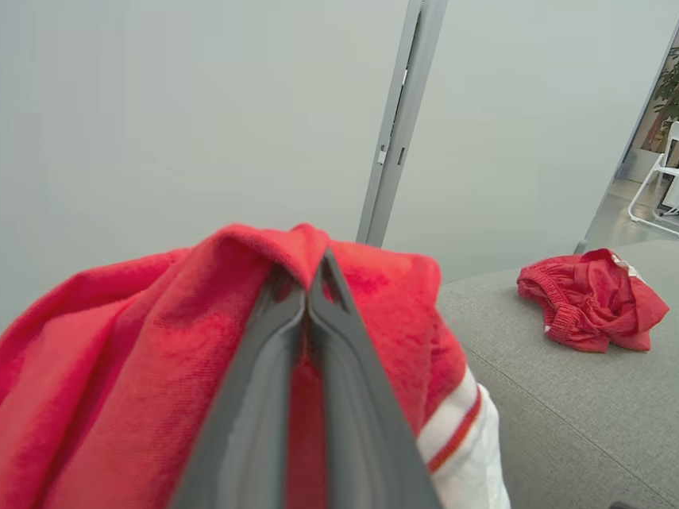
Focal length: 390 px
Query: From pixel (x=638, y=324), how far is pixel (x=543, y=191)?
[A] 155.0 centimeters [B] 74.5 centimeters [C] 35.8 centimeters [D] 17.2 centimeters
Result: B
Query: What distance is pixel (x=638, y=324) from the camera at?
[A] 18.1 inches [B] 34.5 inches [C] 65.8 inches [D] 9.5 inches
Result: A
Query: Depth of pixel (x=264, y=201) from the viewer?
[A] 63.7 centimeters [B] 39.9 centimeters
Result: A
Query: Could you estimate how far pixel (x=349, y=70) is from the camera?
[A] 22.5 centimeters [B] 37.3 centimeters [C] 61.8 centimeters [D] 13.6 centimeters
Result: C
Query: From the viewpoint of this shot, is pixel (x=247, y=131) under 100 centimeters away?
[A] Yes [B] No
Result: A
